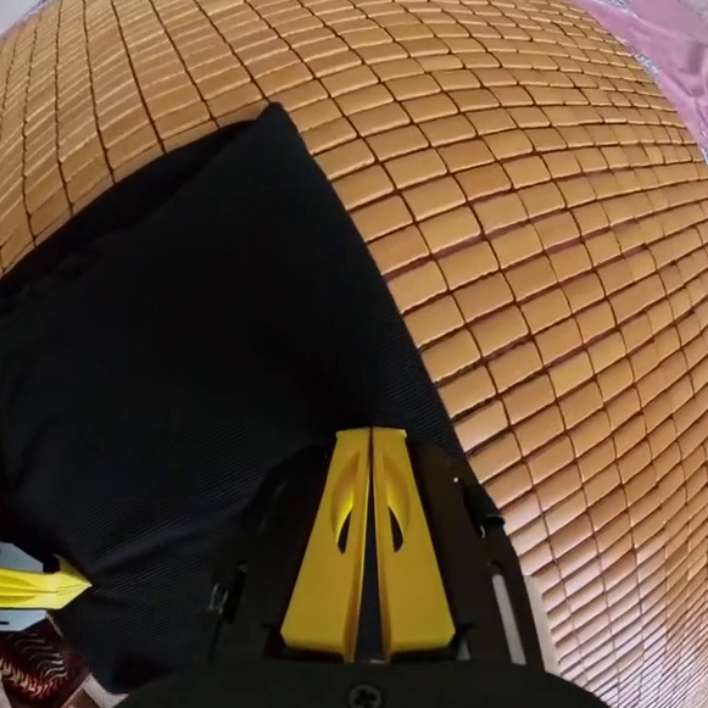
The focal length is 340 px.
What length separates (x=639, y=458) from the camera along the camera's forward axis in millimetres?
206

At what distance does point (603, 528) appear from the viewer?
0.666 feet

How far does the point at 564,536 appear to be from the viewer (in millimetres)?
200

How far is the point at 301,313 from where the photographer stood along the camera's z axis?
18.3 centimetres

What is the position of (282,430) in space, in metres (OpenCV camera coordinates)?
(-0.039, 0.040, 0.178)

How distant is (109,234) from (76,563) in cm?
22.5

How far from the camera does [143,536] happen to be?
0.170 metres

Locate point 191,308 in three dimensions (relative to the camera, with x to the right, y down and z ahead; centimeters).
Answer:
(-8.9, -2.8, 18.0)

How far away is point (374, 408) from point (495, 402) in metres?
0.082

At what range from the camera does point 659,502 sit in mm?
207

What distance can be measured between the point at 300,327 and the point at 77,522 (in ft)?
0.649

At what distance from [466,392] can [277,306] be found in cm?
12.1

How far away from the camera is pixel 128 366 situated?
0.176m

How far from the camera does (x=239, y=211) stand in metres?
0.184

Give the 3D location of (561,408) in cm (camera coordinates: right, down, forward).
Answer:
(13.9, 3.2, 20.3)

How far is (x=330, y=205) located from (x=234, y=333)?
88 mm

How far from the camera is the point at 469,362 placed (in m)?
0.201

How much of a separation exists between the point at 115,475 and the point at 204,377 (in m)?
0.087
